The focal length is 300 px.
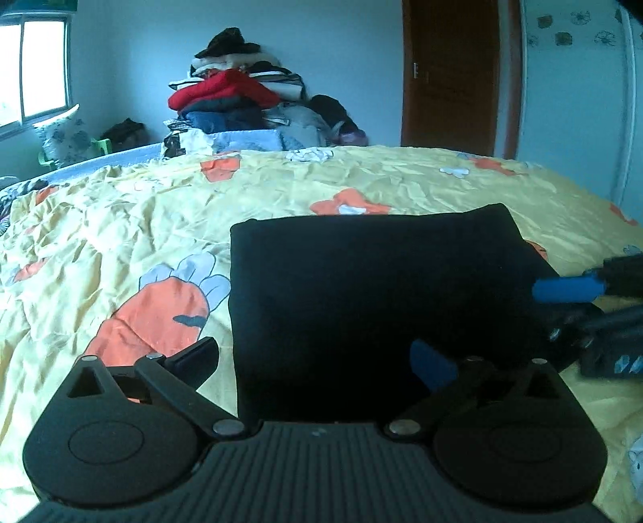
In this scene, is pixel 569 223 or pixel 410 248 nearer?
pixel 410 248

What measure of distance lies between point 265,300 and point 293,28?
2.482m

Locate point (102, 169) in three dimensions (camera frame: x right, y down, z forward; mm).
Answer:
(-535, -249, 566)

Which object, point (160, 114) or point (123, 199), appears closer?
point (123, 199)

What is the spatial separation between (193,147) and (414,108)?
6.377 ft

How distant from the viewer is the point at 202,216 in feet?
1.136

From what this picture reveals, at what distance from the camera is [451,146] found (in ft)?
7.199

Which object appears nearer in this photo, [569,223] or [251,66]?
[569,223]

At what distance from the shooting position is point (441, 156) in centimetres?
58.1

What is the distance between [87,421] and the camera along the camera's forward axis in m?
0.048

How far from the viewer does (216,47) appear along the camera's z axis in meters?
1.504

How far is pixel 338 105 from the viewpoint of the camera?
204.9 cm

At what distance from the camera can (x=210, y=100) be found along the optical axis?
1473mm

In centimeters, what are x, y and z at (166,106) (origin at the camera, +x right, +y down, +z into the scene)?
(-133.5, -144.4, 209.0)

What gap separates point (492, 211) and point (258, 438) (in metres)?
0.272

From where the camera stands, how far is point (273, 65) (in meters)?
1.835

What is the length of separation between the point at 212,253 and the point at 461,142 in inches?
100.17
